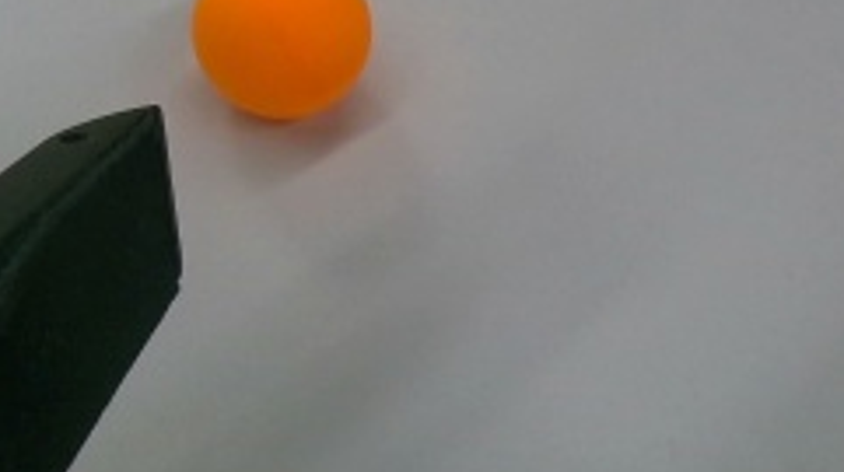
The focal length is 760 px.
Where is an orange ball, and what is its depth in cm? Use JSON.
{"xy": [281, 19], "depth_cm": 16.1}
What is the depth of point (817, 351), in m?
0.17
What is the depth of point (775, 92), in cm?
21.6
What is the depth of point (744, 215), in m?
0.19
